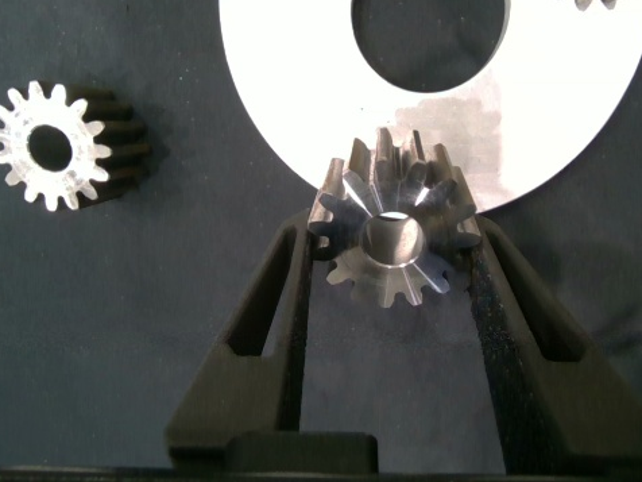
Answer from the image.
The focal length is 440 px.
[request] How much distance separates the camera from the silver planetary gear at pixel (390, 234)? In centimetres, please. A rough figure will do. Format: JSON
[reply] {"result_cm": 11}
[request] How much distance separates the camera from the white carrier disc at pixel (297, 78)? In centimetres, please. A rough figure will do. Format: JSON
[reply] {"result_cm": 15}
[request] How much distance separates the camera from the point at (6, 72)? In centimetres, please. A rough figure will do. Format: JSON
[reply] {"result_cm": 17}
